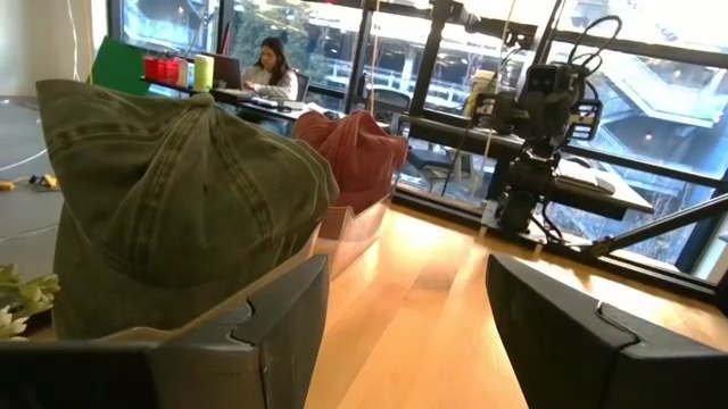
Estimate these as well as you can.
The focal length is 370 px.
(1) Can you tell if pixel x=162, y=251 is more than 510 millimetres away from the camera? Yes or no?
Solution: no
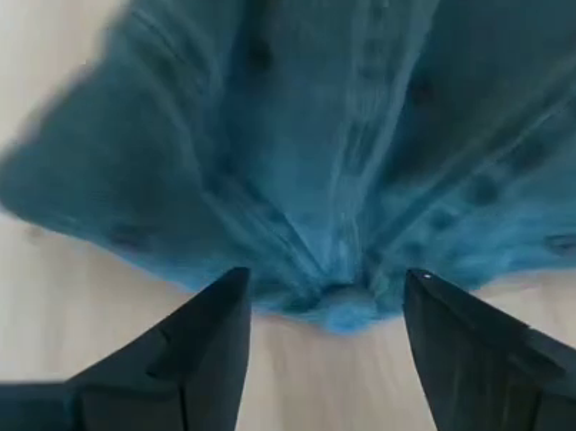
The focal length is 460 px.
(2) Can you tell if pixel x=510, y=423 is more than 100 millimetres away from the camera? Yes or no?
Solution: no
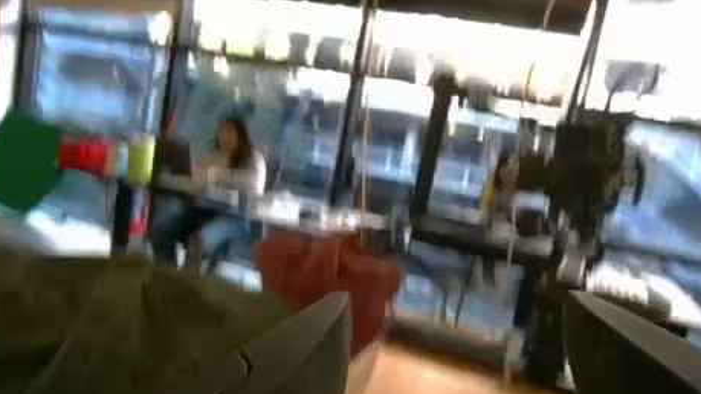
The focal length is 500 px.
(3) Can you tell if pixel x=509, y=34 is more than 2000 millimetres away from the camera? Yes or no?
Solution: yes
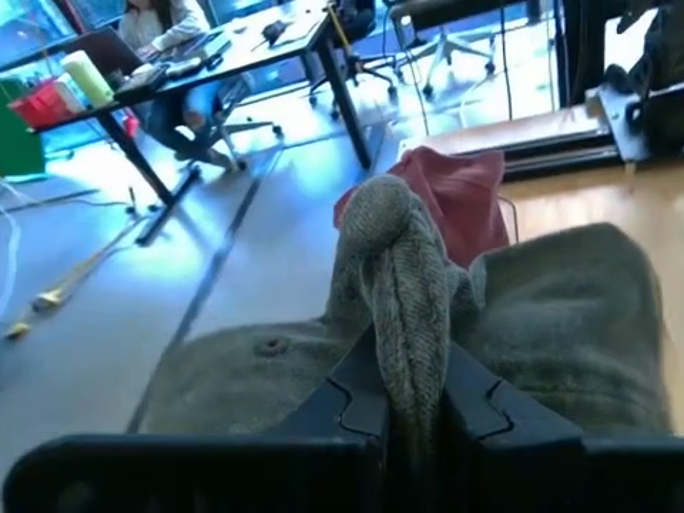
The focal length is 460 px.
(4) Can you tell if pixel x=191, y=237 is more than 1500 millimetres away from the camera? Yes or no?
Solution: yes
